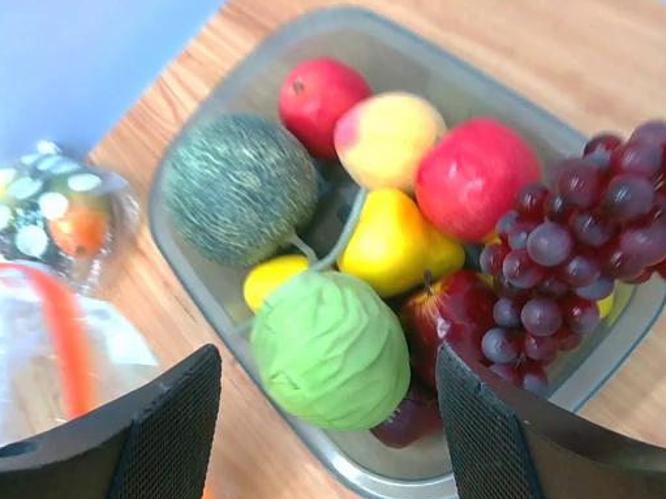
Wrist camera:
Query: Which of the dark green squash or the light green round fruit seen at [327, 348] would a wiper moving upward from the image's bottom border reach sooner?
Result: The light green round fruit
Query: Measuring distance in pixels from the image's bottom edge, which of the dark green squash or the light green round fruit seen at [327, 348] is closer?
Result: The light green round fruit
